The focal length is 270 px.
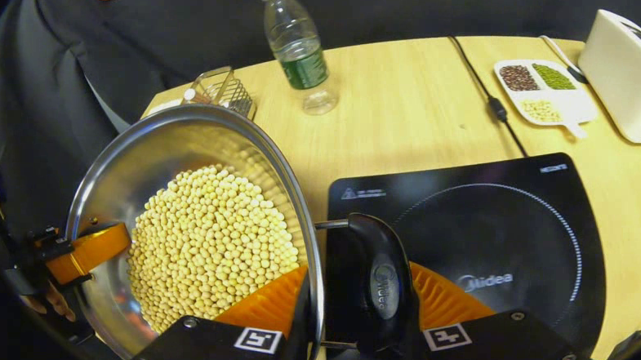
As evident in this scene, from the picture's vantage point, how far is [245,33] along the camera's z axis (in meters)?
0.574

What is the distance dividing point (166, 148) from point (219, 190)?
6.6 cm

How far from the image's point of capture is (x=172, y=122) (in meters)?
0.185

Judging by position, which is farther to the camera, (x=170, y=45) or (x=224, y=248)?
(x=170, y=45)

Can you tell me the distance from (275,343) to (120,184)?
23.4cm

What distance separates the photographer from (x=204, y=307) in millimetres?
163

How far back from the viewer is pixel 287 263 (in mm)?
167

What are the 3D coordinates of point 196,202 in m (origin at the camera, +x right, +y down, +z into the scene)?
(-0.102, 0.021, 0.205)

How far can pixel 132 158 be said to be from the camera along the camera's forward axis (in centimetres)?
20.3

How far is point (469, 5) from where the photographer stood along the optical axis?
16.08 inches

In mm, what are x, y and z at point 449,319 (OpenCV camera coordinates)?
(46, 59, 78)

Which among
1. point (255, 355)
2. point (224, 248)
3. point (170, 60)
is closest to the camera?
point (255, 355)

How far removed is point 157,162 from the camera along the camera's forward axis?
0.696 ft

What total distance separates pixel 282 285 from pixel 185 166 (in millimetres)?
161

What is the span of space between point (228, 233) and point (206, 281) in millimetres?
45

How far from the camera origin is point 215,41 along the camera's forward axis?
592 millimetres

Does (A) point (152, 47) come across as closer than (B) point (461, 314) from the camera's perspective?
No

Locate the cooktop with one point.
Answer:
(478, 233)
